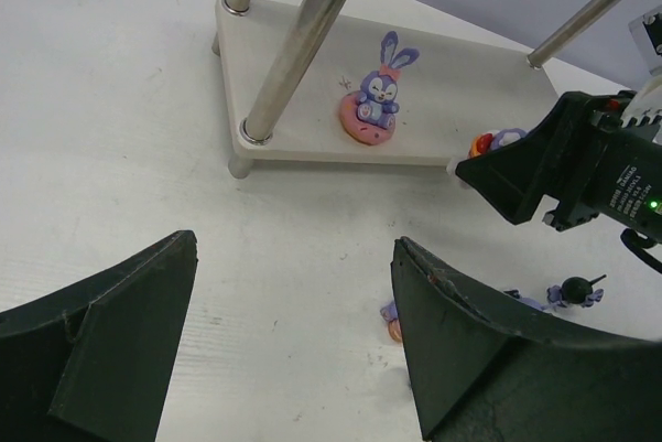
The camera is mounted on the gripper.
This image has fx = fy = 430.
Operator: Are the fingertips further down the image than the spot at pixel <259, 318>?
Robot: no
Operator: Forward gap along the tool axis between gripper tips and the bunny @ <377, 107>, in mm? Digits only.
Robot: 253
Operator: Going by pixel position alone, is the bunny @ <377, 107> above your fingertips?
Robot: yes
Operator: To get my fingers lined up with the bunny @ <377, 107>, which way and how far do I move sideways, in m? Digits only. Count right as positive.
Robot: +0.070
